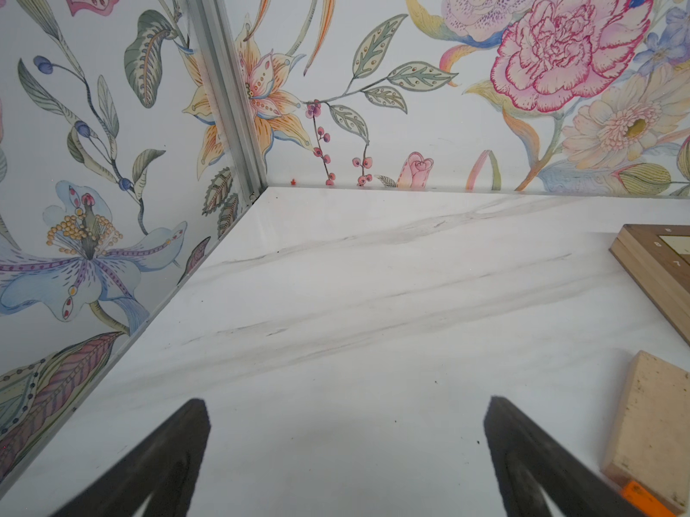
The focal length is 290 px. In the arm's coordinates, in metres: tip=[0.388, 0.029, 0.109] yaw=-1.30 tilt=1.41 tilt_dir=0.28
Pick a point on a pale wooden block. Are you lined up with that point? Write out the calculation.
Pale wooden block: at (649, 455)
Where the gripper would land if it went straight down: (362, 516)
Offset right in the picture ≈ 0.160 m
Offset up in the picture ≈ 0.020 m
Picture right, in the arm's axes = (cos(yaw), sin(yaw)) = (cos(-1.30), sin(-1.30)) = (0.267, -0.964)
Picture up, in the arm's axes = (-sin(yaw), cos(yaw)) = (0.964, 0.267)
Move = offset right × picture right + offset up × picture up = 0.160 × (0.267, -0.964) + 0.020 × (0.964, 0.267) = (0.062, -0.149) m
Goal = tip + move = (0.388, 0.029) + (0.062, -0.149) = (0.450, -0.120) m
Length of the move = √(0.062² + (-0.149)²) = 0.161 m
Lined up (within 0.02 m)? 0.161 ≥ 0.02, so no
